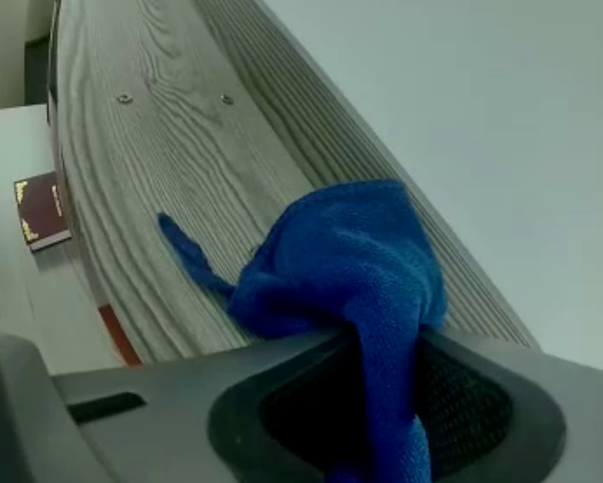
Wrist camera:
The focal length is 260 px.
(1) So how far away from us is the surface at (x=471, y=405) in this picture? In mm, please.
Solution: about 61 mm
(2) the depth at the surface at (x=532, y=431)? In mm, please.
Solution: about 35 mm
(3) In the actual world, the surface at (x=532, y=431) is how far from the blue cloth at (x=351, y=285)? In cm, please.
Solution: about 7.6 cm
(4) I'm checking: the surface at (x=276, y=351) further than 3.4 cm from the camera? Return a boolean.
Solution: true
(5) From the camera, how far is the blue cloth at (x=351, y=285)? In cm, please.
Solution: about 10.2 cm
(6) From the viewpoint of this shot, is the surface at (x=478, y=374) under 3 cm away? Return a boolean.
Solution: false
